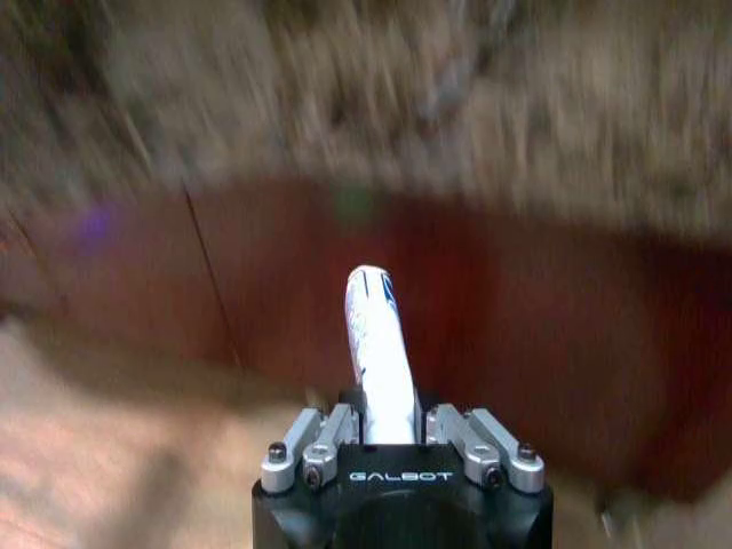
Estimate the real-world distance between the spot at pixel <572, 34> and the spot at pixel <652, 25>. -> approx. 1.6 inches
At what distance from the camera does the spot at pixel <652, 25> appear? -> approx. 8.1 inches
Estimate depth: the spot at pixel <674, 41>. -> approx. 8.2 inches
